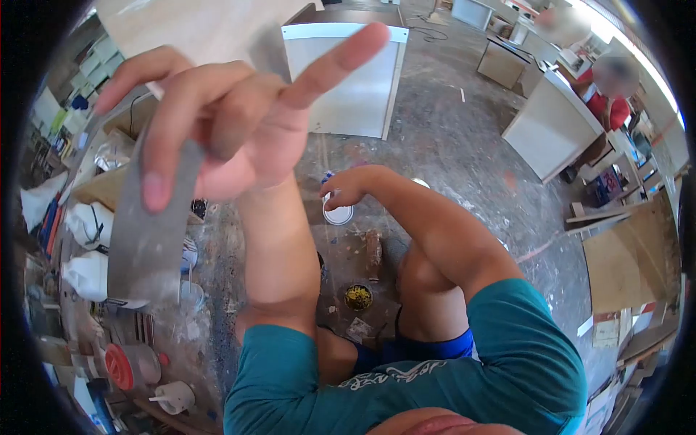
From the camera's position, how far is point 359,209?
2.984 ft

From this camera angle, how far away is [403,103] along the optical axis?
1.144m

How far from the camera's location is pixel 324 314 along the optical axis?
0.763 m

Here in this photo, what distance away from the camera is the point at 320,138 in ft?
3.467

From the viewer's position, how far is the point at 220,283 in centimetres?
55.3

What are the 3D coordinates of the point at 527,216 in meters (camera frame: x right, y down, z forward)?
(0.912, -0.032, 0.923)

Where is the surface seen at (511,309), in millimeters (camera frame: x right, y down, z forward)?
(176, 98, 191)

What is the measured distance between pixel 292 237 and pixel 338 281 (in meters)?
0.606

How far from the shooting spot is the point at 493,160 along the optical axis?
105.2 cm

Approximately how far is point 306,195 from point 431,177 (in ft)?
1.884

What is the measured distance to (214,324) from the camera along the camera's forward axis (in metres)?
0.479

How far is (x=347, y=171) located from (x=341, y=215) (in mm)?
378

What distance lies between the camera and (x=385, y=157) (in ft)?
3.302

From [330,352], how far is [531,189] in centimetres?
130.3

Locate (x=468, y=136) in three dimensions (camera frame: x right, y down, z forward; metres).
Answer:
(0.657, -0.493, 1.101)

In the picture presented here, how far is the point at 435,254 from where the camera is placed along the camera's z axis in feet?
1.037

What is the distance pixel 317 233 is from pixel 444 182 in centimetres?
61.9
